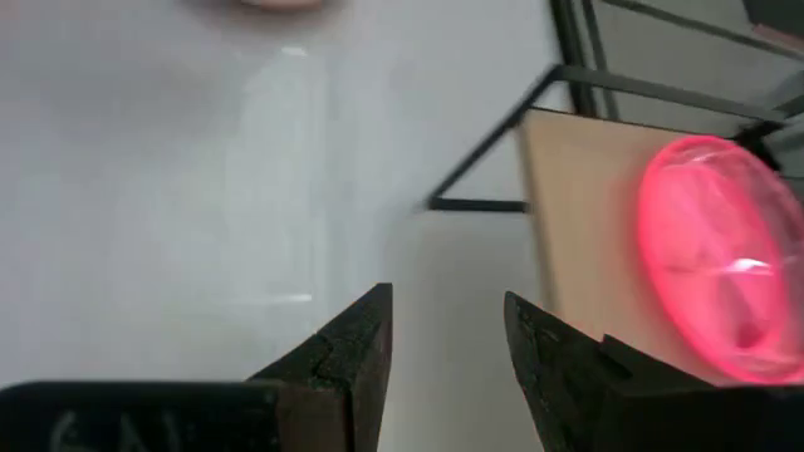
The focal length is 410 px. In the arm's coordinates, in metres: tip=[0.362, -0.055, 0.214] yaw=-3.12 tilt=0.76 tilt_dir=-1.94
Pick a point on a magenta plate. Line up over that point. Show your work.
Magenta plate: at (716, 264)
Going straight down, the gripper lands at: (321, 343)
Offset right in the image ~ 0.221 m
Offset up in the image ~ 0.044 m
Image right, in the arm's axes = (cos(yaw), sin(yaw)) = (cos(-3.12), sin(-3.12)) = (-1.000, -0.022)
Image up, in the arm's axes = (-sin(yaw), cos(yaw)) = (0.022, -1.000)
Move = offset right * image right + offset up * image up = 0.221 * (-1.000, -0.022) + 0.044 * (0.022, -1.000) = (-0.220, -0.049) m
New position = tip + move = (0.362, -0.055) + (-0.220, -0.049) = (0.142, -0.104) m
Distance to move = sqrt((-0.220)**2 + (-0.049)**2) = 0.225 m
Lined up to begin with (within 0.02 m)? 0.225 >= 0.02, so no
